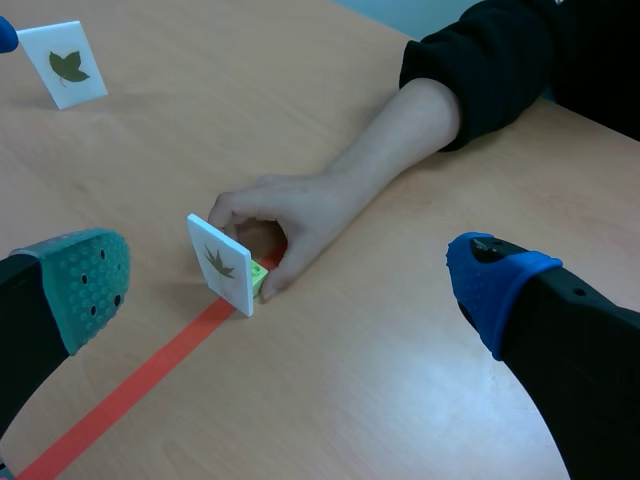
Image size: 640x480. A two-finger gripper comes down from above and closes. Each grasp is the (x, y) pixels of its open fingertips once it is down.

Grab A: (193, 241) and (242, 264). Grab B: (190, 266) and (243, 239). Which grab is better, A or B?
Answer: B

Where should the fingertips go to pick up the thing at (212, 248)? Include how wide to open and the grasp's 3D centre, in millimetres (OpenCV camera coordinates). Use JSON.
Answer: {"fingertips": [[181, 231], [261, 287]], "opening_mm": 84, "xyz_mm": [-83, 16, 306]}

